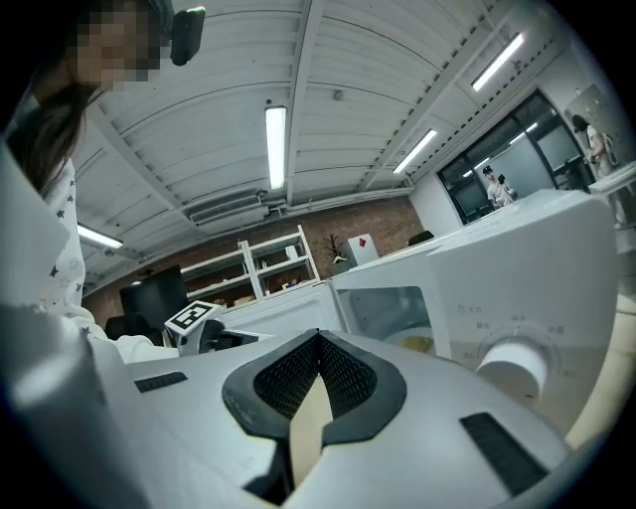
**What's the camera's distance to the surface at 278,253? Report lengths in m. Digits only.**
2.87

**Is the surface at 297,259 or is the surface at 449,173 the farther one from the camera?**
surface at 449,173

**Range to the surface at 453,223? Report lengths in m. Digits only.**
3.46

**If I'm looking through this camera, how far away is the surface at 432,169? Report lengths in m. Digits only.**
3.55

